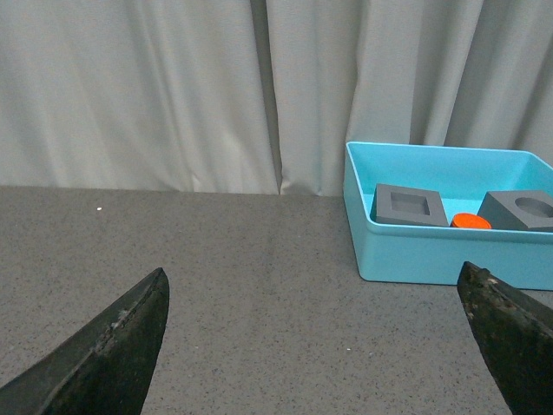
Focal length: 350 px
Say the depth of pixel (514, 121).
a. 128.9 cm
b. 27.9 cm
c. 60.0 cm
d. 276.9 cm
c
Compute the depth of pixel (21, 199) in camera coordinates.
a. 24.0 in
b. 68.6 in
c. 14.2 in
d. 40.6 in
a
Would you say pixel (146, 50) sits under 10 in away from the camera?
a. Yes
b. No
b
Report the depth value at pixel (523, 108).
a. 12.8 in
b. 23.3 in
b
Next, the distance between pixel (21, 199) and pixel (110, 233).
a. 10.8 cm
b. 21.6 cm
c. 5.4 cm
b
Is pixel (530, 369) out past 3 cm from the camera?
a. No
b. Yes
b
